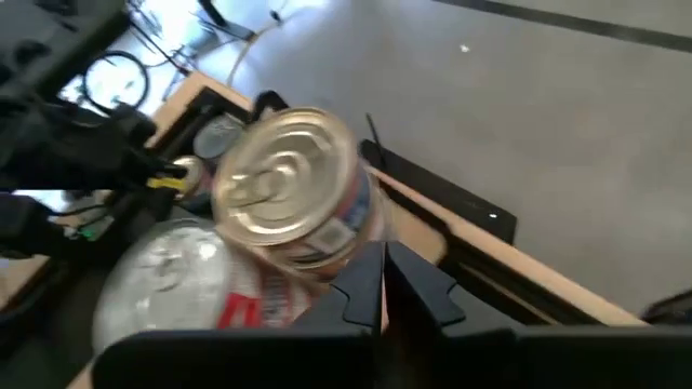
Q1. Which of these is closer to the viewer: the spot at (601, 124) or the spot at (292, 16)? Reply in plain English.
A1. Pretty sure it's the spot at (601, 124).

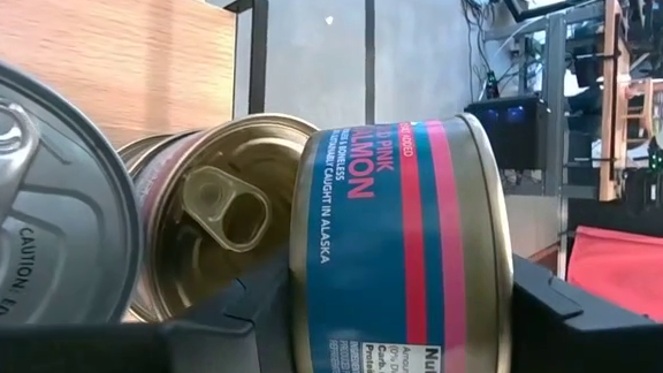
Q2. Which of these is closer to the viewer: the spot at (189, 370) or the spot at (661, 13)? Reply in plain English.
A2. Pretty sure it's the spot at (189, 370).

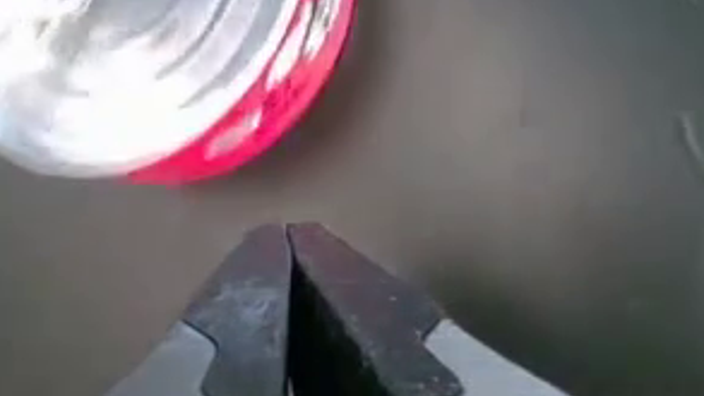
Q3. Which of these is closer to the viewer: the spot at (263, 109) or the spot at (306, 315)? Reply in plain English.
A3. Pretty sure it's the spot at (306, 315).

